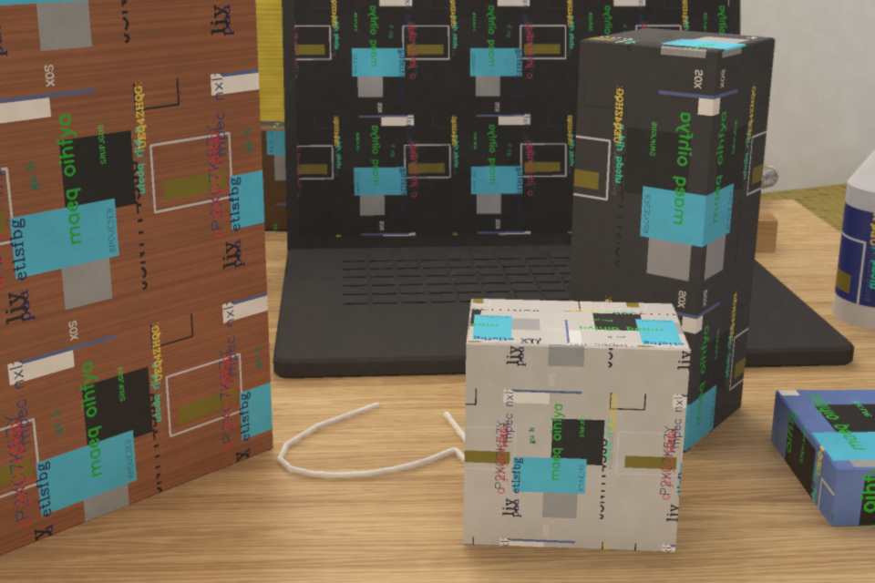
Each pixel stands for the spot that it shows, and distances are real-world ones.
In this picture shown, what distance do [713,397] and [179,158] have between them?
29.3 cm

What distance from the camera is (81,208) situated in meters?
0.494

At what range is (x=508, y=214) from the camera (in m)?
0.910

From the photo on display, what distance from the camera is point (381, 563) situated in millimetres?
500

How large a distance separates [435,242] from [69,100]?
45.5 centimetres

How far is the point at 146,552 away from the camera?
1.663 feet

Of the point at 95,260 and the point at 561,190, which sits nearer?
the point at 95,260

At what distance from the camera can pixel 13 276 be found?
0.479 metres

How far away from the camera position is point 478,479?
1.654ft

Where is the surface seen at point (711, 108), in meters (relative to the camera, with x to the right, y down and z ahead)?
(0.125, -0.083, 0.547)

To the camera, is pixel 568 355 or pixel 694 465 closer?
pixel 568 355

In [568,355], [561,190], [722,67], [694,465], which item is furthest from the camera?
[561,190]

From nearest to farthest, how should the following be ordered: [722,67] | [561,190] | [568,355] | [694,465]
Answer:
[568,355], [722,67], [694,465], [561,190]

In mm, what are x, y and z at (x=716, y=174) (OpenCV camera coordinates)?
(131, -55, 565)

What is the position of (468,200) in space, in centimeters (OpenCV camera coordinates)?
(2.4, -6.8, 90.7)

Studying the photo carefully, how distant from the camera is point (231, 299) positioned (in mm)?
562

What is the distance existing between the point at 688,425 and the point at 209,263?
247 millimetres

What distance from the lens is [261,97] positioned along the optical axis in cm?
137.6

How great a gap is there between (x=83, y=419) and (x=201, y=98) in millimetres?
148

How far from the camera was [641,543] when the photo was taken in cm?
50.9

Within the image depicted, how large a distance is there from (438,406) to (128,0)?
276mm

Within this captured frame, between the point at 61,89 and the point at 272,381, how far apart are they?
254mm
